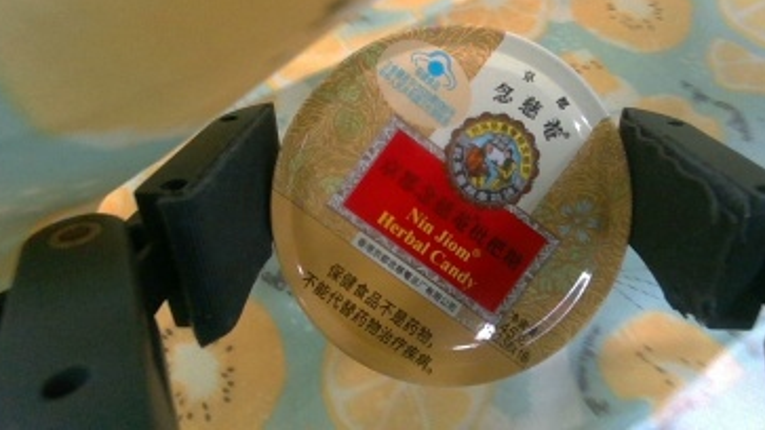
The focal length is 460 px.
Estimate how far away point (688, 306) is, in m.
0.074
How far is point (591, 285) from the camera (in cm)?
7.9
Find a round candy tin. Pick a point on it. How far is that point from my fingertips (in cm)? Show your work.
Where the fingertips would meet: pixel (435, 157), depth ≈ 10.8 cm
Round candy tin: pixel (454, 199), depth ≈ 7.7 cm
Forward = object depth − fingertip depth = 7.7 − 10.8 = -3.1 cm
Right of the fingertips ≈ 0.2 cm
Down from the fingertips ≈ 0.8 cm
Total distance = √(forward² + right² + down²) = √((-3.1)² + 0.2² + 0.8²) = 3.2 cm
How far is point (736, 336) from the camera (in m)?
0.144
